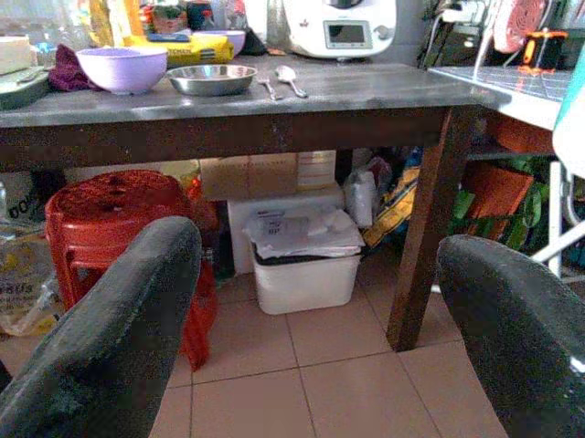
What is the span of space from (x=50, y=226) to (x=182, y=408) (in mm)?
496

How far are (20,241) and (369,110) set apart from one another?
2.821ft

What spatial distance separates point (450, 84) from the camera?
71.3 centimetres

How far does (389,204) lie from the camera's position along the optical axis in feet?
3.61

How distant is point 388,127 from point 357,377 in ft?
2.04

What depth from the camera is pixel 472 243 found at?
0.301 feet

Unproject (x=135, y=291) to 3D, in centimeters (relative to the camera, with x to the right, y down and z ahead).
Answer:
(-2.9, 1.3, 6.7)

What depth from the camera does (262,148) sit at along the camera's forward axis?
2.055ft

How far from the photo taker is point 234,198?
1.14m

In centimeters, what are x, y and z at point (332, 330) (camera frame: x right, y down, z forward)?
(10.2, 31.3, 105.1)

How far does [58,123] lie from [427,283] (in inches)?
31.20

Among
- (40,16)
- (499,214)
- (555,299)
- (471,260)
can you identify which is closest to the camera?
(555,299)

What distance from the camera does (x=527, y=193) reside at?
117.3 centimetres

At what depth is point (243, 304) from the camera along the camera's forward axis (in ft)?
3.72

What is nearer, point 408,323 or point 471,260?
point 471,260

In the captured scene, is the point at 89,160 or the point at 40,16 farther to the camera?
the point at 40,16

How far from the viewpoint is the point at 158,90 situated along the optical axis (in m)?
0.63

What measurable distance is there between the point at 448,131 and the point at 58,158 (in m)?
0.66

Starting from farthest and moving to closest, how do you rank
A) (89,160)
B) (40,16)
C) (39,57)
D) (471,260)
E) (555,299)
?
(40,16) → (39,57) → (89,160) → (471,260) → (555,299)

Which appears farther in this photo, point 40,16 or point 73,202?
point 40,16

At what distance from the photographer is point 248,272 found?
4.038 ft

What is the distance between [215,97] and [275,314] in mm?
691

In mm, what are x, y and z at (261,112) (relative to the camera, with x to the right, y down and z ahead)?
(-52, -165, 573)
